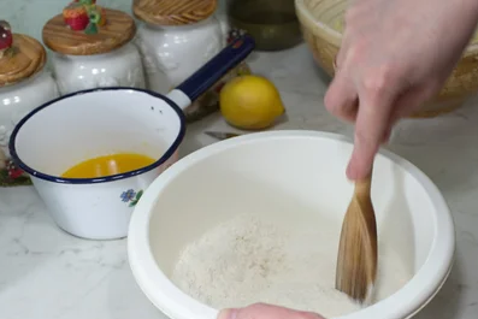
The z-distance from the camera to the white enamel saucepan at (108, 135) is 96.9cm.
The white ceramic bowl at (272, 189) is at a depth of 91.9cm.
